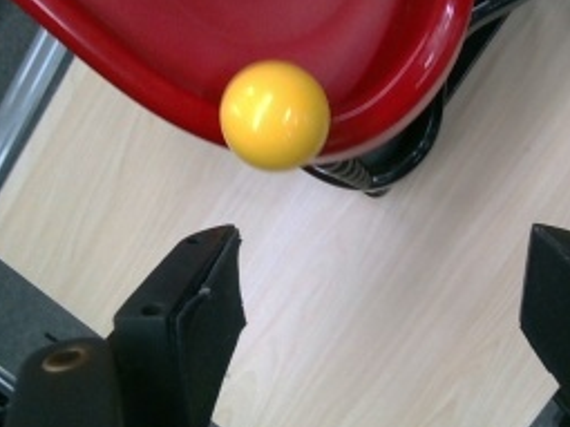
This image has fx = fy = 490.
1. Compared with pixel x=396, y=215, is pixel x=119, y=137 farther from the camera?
Yep
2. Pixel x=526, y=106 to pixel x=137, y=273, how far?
Somewhere around 426 millimeters.
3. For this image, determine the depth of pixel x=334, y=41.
About 172 millimeters from the camera.
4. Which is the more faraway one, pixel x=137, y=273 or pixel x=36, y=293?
Pixel x=36, y=293 is farther.
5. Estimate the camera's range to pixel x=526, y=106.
Depth: 433 millimeters.
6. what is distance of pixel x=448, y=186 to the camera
Maybe 452 millimeters.
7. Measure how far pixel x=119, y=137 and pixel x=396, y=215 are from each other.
approx 301 millimeters
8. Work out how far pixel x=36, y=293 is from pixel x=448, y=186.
About 1171 millimeters.
